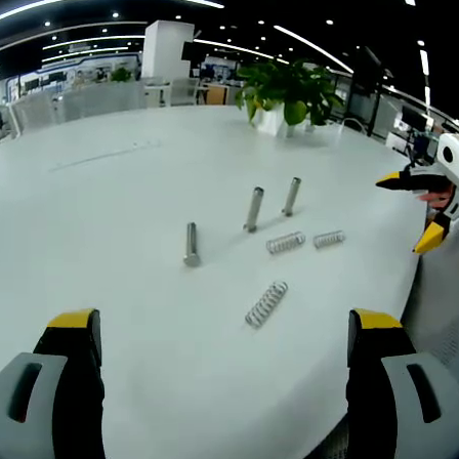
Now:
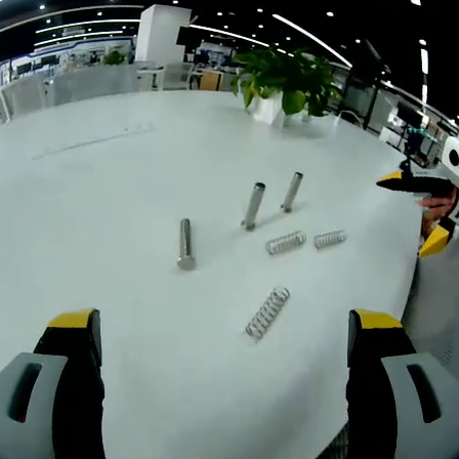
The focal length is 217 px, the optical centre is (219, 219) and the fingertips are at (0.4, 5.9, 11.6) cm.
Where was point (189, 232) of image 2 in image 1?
[194, 233]
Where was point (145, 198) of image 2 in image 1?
[154, 205]
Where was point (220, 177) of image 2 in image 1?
[224, 186]
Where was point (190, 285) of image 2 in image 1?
[192, 283]
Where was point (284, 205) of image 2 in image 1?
[285, 209]
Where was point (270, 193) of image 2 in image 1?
[269, 197]
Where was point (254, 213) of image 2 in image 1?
[255, 216]
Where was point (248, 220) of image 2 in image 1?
[249, 223]
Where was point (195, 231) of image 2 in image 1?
[200, 233]
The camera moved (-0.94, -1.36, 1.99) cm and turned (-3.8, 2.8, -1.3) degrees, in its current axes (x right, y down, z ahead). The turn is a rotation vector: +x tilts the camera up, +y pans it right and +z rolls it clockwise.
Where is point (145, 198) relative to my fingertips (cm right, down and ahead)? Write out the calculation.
Same point in image 1: (154, 205)
Lens distortion: too large to triangulate
Depth ≈ 27.0 cm
Right of the camera ≈ -9.6 cm
Down from the camera ≈ -2.7 cm
Offset = (right, down, depth) - fingertips = (-9.6, -2.7, 27.0) - (0.4, 5.9, 11.6) = (-10.0, -8.6, 15.4) cm
Between the fingers? no
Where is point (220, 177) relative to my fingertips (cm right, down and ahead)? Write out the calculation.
Same point in image 1: (224, 186)
Lens distortion: small
Corrected for the turn = (224, 186) rotated by (3.8, -2.8, 1.3) degrees = (214, 171)
Shift in x = 214 - 220 = -6 px, too small to triangulate
Depth ≈ 33.7 cm
Right of the camera = (x - centre x) · depth / focal length = (220 - 219) · 33.7 / 217 = 0.2 cm
Down from the camera = (y - centre y) · depth / focal length = (177 - 219) · 33.7 / 217 = -6.5 cm
Offset = (right, down, depth) - fingertips = (0.2, -6.5, 33.7) - (0.4, 5.9, 11.6) = (-0.2, -12.4, 22.1) cm
Between the fingers? no
